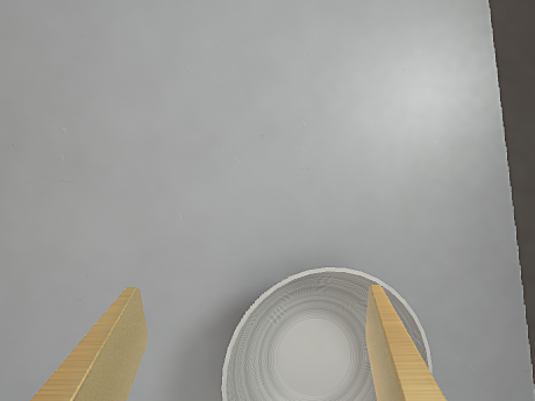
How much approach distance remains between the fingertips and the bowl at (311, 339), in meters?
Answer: 0.211 meters.
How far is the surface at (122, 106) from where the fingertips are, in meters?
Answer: 0.320 meters.
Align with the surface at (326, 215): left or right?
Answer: Right.
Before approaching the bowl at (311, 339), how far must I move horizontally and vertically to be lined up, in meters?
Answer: 0.023 meters right, 0.210 meters down.
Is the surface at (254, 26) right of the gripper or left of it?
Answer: Left.
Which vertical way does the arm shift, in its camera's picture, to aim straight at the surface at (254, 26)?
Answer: Up.
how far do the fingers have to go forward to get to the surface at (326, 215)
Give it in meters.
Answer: 0.270 meters.
